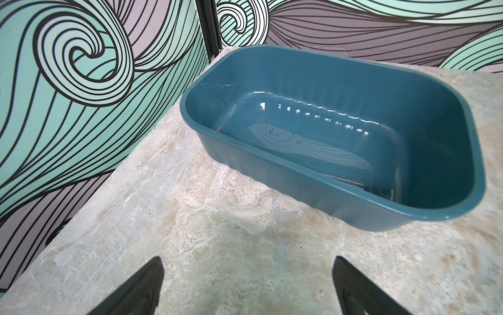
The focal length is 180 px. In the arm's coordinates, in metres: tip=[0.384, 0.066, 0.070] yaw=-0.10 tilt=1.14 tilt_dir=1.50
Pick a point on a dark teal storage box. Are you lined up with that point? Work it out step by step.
Dark teal storage box: pixel (355, 135)
Going straight down, the gripper lands at: (253, 276)
Error right in the picture ≈ 0.132 m
Error up in the picture ≈ 0.140 m
Picture right, in the arm's axes = (cos(yaw), sin(yaw)) = (cos(-0.10), sin(-0.10)) = (0.995, -0.100)
Picture up, in the arm's axes = (-sin(yaw), cos(yaw)) = (0.100, 0.995)
Move = error right × picture right + error up × picture up = 0.132 × (0.995, -0.100) + 0.140 × (0.100, 0.995) = (0.145, 0.126) m
New position = tip + move = (0.384, 0.066) + (0.145, 0.126) = (0.529, 0.192) m
Distance to move = √(0.145² + 0.126²) = 0.192 m
Lined up (within 0.02 m)? 0.192 ≥ 0.02, so no
